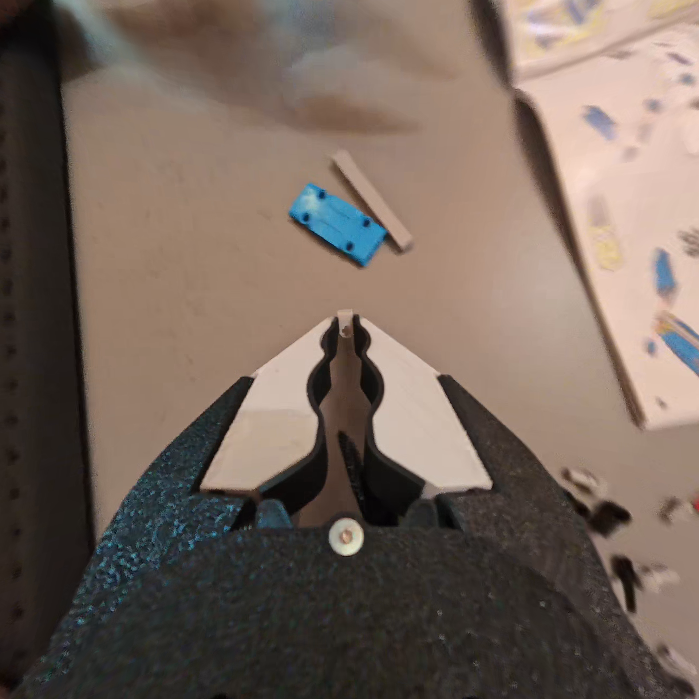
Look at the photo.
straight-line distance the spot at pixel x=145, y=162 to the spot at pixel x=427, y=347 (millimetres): 231
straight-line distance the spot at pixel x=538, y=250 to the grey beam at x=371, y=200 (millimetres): 92
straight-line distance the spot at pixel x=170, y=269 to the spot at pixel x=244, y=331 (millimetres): 70
